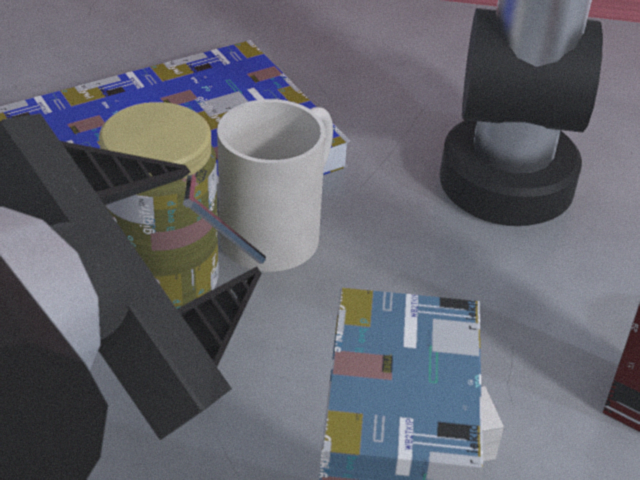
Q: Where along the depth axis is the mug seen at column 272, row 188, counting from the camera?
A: 27.4 inches
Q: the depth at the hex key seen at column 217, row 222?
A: 23.0 inches
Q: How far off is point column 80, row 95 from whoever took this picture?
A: 33.2 inches
